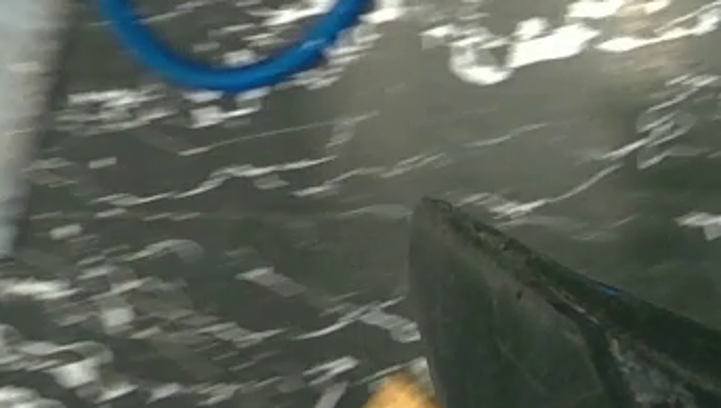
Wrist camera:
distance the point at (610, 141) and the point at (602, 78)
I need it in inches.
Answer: 0.9 in
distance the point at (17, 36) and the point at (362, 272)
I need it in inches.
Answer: 8.4 in
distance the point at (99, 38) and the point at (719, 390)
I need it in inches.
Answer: 16.8 in
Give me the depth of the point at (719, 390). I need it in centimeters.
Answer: 8.2 cm, roughly.
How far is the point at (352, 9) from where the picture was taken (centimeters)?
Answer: That's 39.6 cm.
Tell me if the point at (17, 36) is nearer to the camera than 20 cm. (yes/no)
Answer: No
